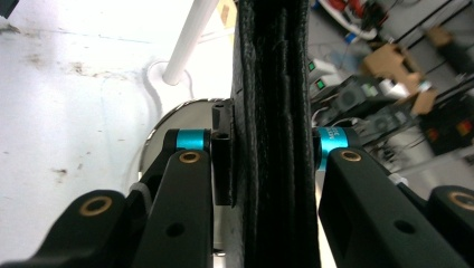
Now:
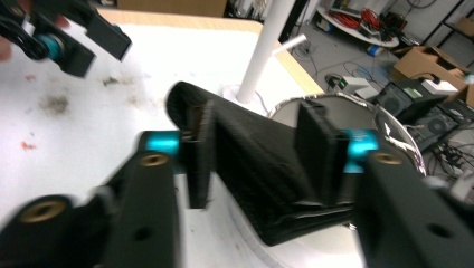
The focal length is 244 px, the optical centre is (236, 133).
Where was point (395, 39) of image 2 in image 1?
[373, 31]
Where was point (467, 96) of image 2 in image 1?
[415, 102]
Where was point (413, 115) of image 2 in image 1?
[364, 111]
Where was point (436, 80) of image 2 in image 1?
[394, 82]
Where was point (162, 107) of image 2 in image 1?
[73, 74]
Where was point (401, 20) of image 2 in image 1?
[384, 13]
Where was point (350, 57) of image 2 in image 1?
[327, 40]
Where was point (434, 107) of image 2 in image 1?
[384, 107]
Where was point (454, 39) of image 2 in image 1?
[422, 45]
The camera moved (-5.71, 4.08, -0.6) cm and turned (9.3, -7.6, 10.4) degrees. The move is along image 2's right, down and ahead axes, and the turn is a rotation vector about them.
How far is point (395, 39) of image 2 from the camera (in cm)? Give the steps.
Match in image 1: (373, 31)
Lens distortion: small
With the camera's turn undone = (373, 31) rotated by (-9.3, 7.6, -10.4) degrees = (390, 43)
Shift in x = 390 − 395 = -5 px, too small to triangulate
Estimated depth ≈ 256.5 cm
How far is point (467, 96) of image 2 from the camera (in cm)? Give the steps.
Match in image 1: (415, 102)
Lens distortion: small
With the camera's turn undone = (415, 102) rotated by (-9.3, 7.6, -10.4) degrees = (460, 103)
Shift in x = 460 − 467 = -7 px, too small to triangulate
Estimated depth ≈ 182.0 cm
